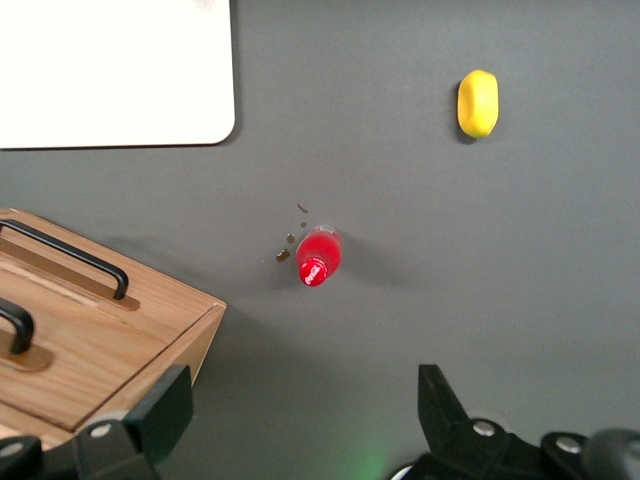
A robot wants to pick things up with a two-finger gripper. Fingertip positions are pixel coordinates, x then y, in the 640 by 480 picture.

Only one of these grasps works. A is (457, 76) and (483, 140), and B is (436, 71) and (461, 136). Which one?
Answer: A

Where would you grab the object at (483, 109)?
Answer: [[447, 109], [502, 106]]

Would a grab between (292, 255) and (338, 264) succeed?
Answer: Yes

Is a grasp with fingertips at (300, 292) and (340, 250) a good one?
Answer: Yes

